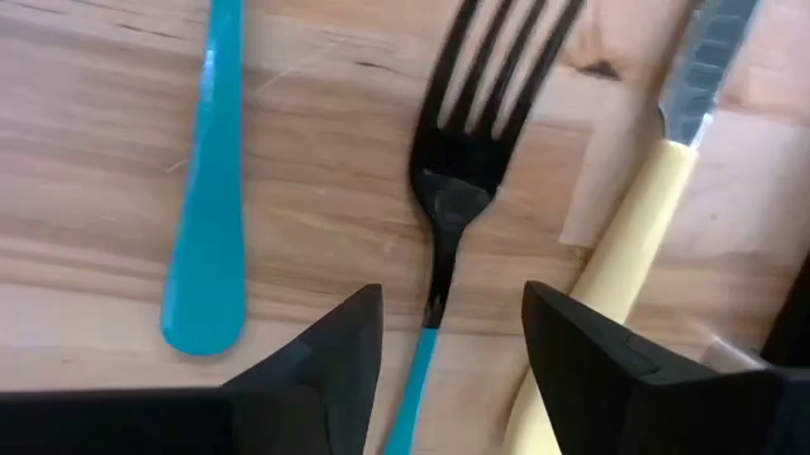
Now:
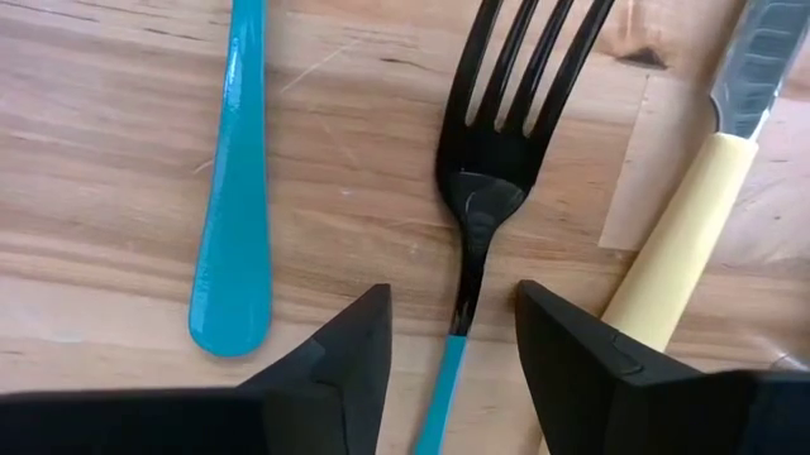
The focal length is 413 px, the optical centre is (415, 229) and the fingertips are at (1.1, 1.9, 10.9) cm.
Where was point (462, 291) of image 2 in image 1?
[434, 286]
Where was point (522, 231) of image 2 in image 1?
[489, 229]
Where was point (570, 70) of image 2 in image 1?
[535, 78]
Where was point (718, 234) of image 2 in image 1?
[663, 234]
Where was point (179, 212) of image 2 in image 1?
[151, 211]
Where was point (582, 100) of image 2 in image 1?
[547, 107]
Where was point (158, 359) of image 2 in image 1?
[129, 360]
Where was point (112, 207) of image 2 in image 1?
[82, 206]
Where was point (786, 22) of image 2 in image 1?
[727, 33]
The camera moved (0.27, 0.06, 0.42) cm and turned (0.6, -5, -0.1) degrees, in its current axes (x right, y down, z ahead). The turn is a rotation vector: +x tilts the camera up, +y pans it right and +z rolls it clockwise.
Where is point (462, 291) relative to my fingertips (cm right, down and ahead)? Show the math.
Match in image 1: (434, 286)
Lens distortion: small
With the camera's turn undone = (434, 286) rotated by (-0.6, 5, 0.1) degrees = (470, 291)
Shift in x = 470 − 462 = 8 px, too small to triangulate
Depth ≈ 10.8 cm
Right of the camera = (x − centre x) × depth ÷ focal length = (462 − 415) × 10.8 ÷ 413 = 1.2 cm
Down from the camera = (y − centre y) × depth ÷ focal length = (291 − 229) × 10.8 ÷ 413 = 1.6 cm
Offset = (right, down, depth) − fingertips = (1.2, 1.6, 10.8) − (1.1, 1.9, 10.9) = (0.1, -0.3, -0.1) cm
Between the fingers? yes
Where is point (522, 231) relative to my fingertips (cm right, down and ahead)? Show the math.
Match in image 1: (489, 229)
Lens distortion: small
With the camera's turn undone = (489, 229) rotated by (-0.6, 5, 0.1) degrees = (527, 234)
Shift in x = 527 − 522 = 5 px, too small to triangulate
Depth ≈ 10.7 cm
Right of the camera = (x − centre x) × depth ÷ focal length = (522 − 415) × 10.7 ÷ 413 = 2.8 cm
Down from the camera = (y − centre y) × depth ÷ focal length = (231 − 229) × 10.7 ÷ 413 = 0.1 cm
Offset = (right, down, depth) − fingertips = (2.8, 0.1, 10.7) − (1.1, 1.9, 10.9) = (1.7, -1.8, -0.2) cm
Between the fingers? maybe
